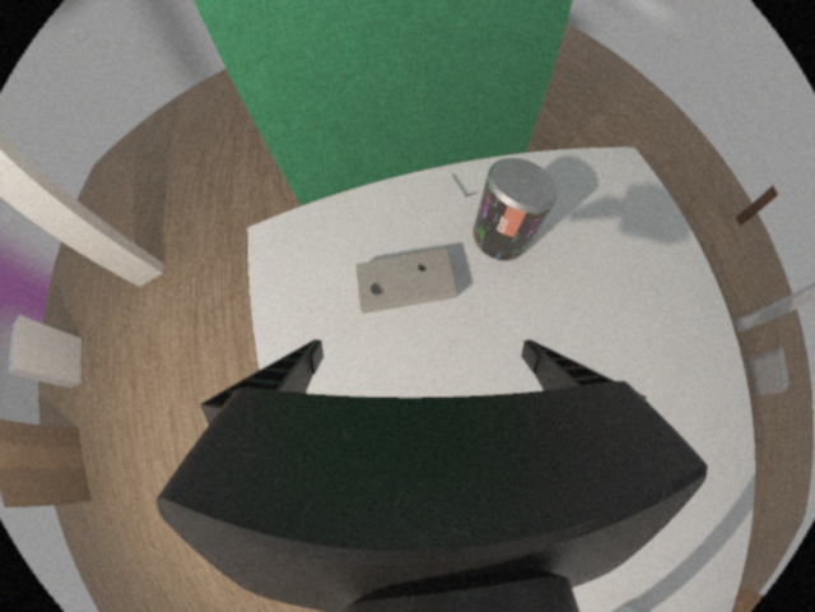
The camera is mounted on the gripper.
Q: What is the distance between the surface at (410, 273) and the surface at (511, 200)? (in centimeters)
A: 14 centimetres
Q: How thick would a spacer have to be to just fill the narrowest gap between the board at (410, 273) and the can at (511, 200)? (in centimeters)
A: 4 centimetres
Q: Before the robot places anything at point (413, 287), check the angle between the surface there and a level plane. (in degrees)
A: 0 deg
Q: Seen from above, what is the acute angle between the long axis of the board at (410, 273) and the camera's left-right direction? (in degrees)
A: 9 deg
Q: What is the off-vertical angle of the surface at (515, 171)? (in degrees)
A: 90 deg
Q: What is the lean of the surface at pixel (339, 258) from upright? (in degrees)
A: 90 deg
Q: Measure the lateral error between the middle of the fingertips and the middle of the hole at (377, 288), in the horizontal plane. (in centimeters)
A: 11 centimetres
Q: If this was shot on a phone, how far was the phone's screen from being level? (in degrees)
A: 18 deg
